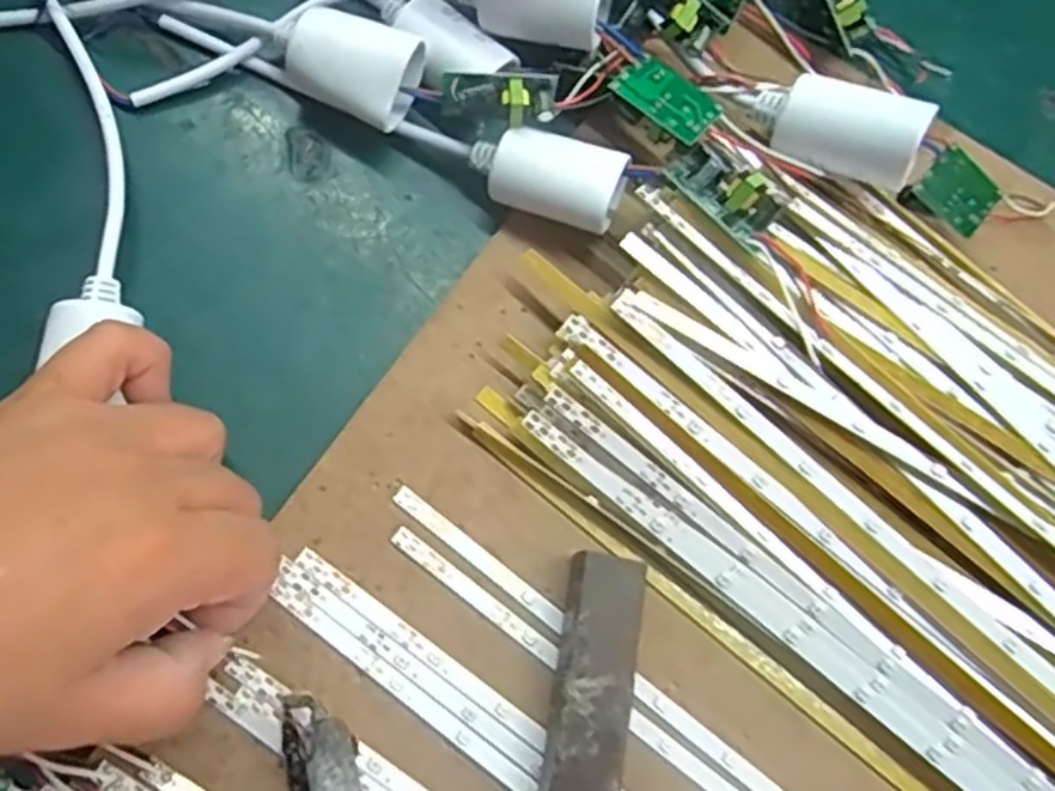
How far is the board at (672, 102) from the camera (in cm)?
28.3
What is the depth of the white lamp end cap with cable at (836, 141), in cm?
27.4
